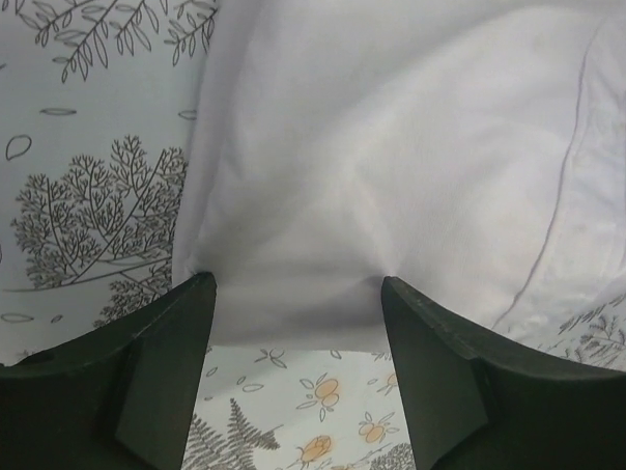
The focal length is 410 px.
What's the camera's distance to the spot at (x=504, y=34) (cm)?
roughly 15.5cm

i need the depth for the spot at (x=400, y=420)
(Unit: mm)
roughly 246mm

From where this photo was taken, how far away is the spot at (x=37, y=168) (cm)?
roughly 11.5cm

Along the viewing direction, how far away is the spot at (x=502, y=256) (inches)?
roughly 7.6in

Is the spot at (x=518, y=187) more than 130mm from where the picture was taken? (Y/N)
Y

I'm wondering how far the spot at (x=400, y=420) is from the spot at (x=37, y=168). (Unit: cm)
roughly 22.9cm

